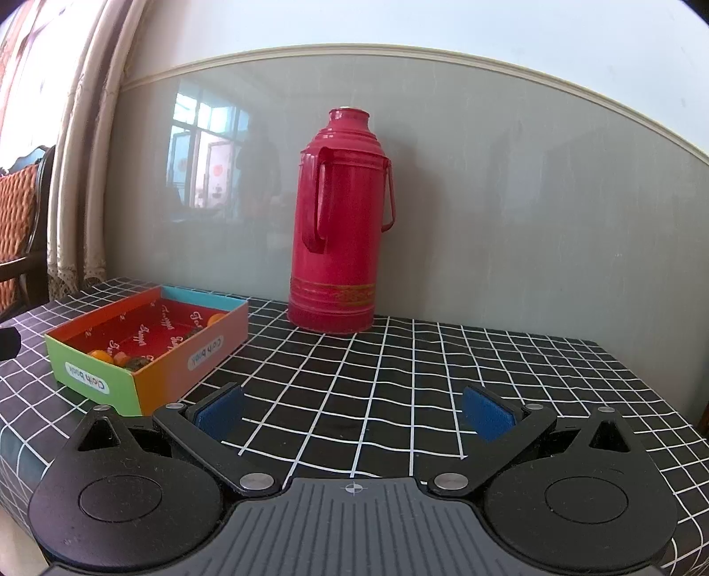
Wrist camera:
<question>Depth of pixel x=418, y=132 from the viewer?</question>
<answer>572 millimeters</answer>
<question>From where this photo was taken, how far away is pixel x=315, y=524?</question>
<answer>45 millimeters</answer>
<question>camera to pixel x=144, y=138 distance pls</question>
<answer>661 millimeters</answer>
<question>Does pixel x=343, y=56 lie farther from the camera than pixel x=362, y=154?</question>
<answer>yes</answer>
